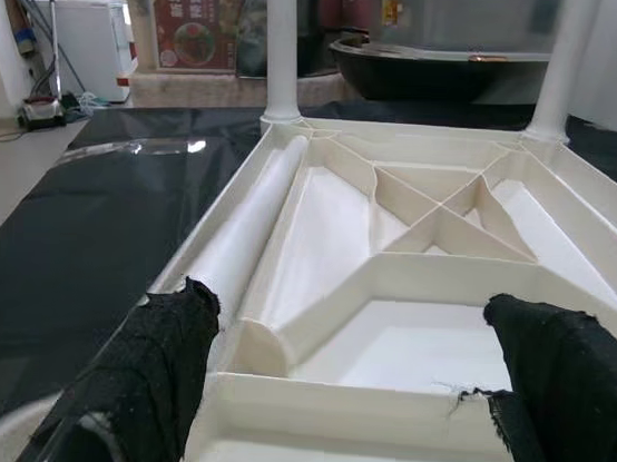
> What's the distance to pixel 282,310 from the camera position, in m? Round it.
About 0.26 m.
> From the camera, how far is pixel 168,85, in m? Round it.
1.05 m or so.
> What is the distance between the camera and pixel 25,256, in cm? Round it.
Maybe 34 cm.
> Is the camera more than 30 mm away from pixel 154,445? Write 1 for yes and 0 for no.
1
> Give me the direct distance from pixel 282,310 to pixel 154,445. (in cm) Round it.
My estimate is 19 cm.
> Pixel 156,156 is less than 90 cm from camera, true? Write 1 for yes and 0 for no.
1
